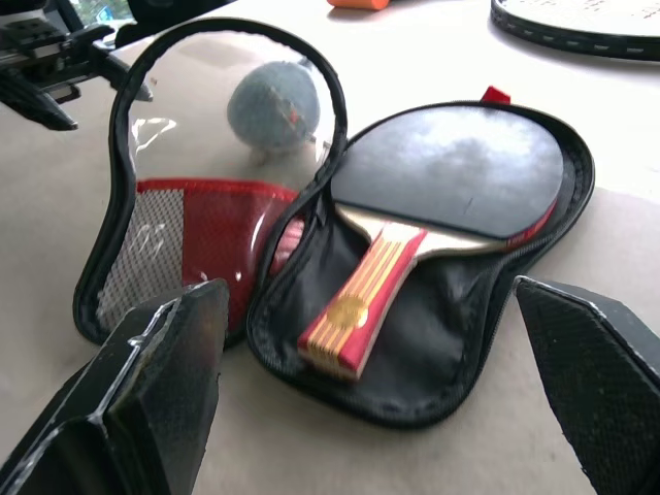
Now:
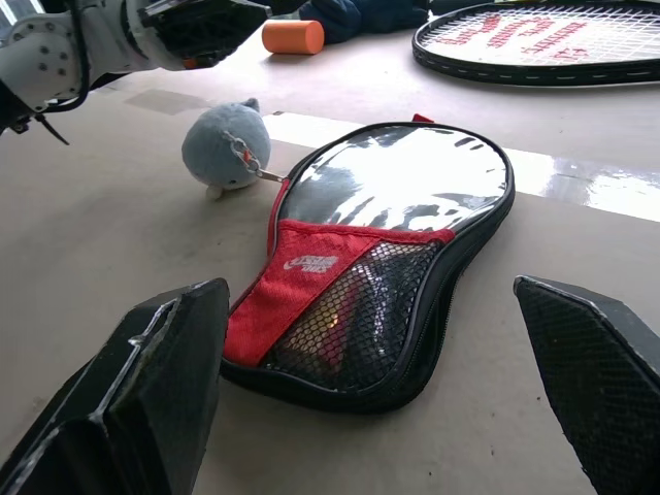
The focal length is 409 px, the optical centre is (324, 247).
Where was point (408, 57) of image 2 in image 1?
[486, 18]
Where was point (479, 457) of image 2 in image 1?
out of view
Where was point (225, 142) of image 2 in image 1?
[271, 101]
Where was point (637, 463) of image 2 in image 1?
on the gripper
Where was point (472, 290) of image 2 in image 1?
hidden
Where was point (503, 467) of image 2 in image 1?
out of view
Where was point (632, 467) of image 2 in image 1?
on the gripper
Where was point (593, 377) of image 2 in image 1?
on the gripper
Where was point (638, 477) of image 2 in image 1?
on the gripper
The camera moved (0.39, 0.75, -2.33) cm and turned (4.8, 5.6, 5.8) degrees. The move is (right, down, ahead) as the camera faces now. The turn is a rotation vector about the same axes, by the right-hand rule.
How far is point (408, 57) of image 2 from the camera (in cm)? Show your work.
Same point in image 1: (486, 18)
Lens distortion: small
Without the rotation = (486, 18) rotated by (-4.8, -5.6, -5.8) degrees = (415, 55)
Shift in x = 415 − 408 = 7 px, too small to triangulate
Depth by eye ≈ 48.8 cm
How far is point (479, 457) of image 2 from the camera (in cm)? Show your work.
Same point in image 1: out of view, so can't triangulate
Depth by eye ≈ 14.7 cm
